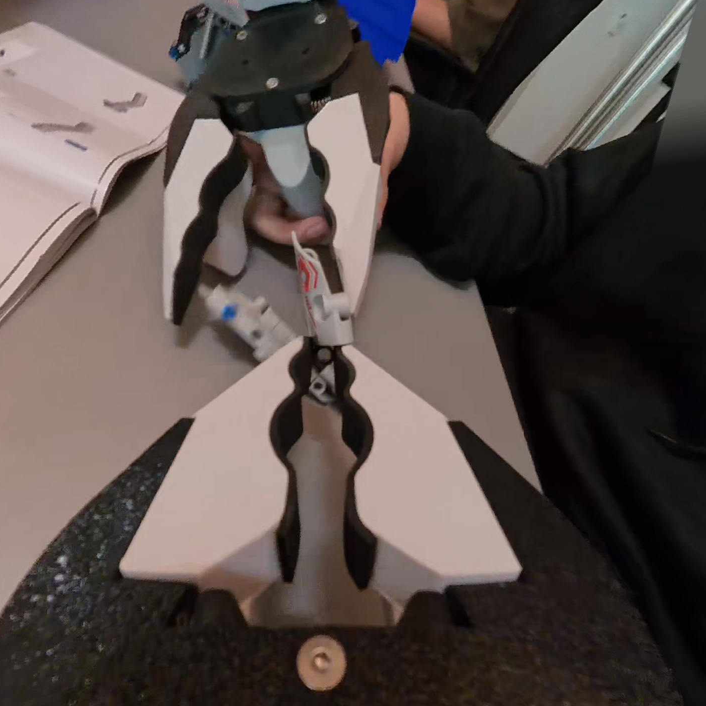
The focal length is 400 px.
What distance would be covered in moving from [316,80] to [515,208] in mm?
202

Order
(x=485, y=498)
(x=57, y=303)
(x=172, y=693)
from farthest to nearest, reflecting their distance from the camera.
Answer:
1. (x=57, y=303)
2. (x=485, y=498)
3. (x=172, y=693)

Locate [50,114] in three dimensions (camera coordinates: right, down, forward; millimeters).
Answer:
(-178, -138, 235)

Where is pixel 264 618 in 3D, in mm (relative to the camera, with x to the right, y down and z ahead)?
(-32, 97, 135)

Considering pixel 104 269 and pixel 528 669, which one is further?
pixel 104 269

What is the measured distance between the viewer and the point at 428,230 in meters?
0.338

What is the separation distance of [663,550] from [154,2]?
655mm

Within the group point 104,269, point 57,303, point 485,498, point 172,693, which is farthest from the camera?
point 104,269

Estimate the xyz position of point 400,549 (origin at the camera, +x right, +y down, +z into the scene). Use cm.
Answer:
(0.8, 3.3, 6.5)

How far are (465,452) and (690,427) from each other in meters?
0.234

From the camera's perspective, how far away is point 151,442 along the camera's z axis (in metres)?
0.156

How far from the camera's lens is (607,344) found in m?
0.295

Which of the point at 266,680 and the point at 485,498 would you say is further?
the point at 485,498

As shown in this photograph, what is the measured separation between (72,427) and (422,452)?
0.449 ft

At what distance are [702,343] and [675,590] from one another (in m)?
0.140

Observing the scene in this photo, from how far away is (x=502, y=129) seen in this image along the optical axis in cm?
368.2

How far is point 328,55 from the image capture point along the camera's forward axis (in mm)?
196

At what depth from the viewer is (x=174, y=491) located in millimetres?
73

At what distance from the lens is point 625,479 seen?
24.4cm

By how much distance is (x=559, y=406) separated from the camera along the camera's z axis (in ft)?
0.925

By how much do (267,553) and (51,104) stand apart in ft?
1.026

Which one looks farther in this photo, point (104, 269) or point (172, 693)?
point (104, 269)

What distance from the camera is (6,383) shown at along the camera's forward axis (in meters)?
0.145
